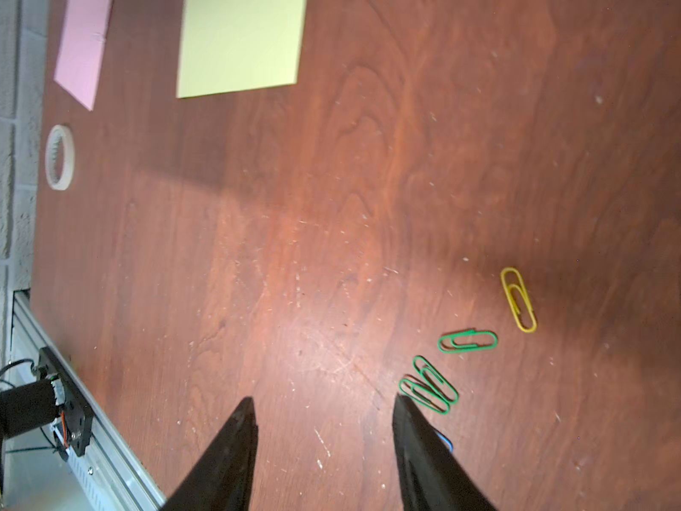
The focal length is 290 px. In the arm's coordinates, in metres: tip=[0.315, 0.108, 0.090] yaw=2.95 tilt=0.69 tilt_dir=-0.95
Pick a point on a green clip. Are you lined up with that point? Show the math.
Green clip: at (450, 346)
Where the gripper would land if lowered vertically: (401, 344)
Gap right in the image: about 0.026 m
Gap up in the image: about 0.003 m
Image right, in the arm's axes = (cos(yaw), sin(yaw)) = (cos(2.95), sin(2.95)) = (-0.982, 0.190)
Image up, in the arm's axes = (-sin(yaw), cos(yaw)) = (-0.190, -0.982)
Move = gap right * image right + gap up * image up = 0.026 * (-0.982, 0.190) + 0.003 * (-0.190, -0.982) = (-0.026, 0.002) m
New position = tip + move = (0.315, 0.108) + (-0.026, 0.002) = (0.289, 0.110) m
Distance to move = sqrt((-0.026)^2 + 0.002^2) = 0.026 m
Lined up (within 0.02 m)? 0.026 >= 0.02, so no
